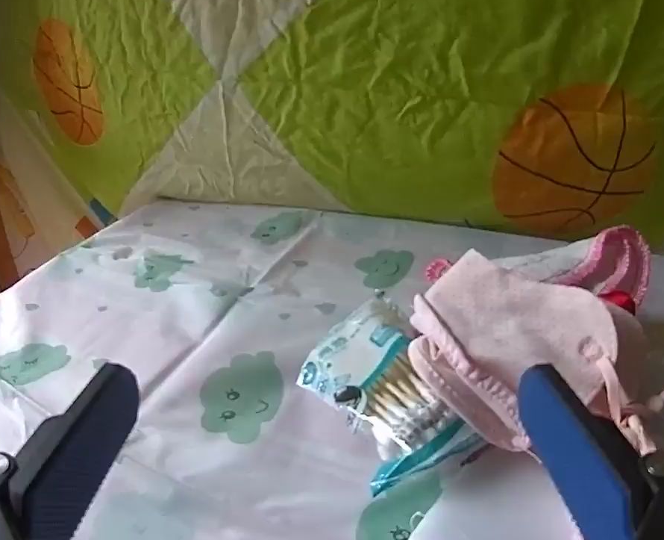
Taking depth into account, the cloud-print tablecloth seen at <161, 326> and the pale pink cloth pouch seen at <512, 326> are 0.23 metres apart.
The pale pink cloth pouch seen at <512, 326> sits 0.18 metres from the camera.
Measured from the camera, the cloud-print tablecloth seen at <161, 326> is 0.30 metres away.
